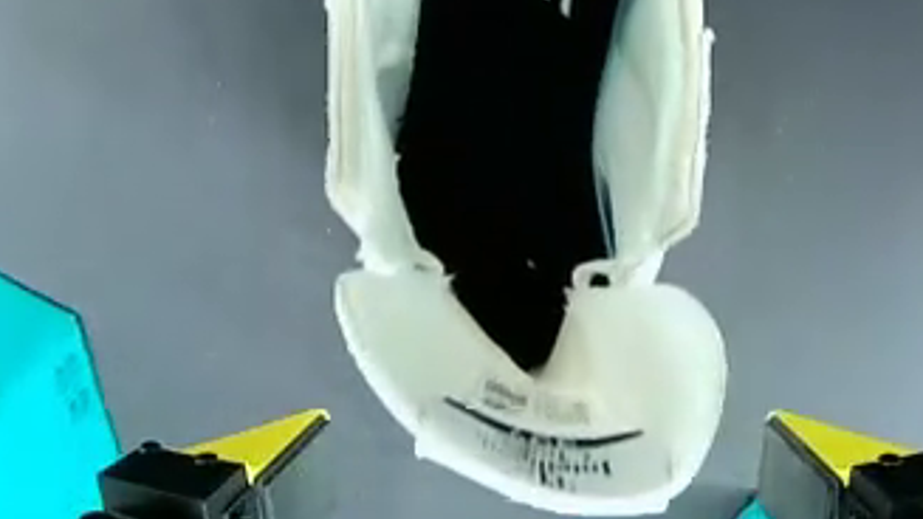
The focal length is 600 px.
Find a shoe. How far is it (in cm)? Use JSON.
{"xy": [515, 167], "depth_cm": 18.3}
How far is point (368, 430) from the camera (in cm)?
29.3
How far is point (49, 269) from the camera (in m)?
0.258
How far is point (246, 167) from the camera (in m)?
0.228
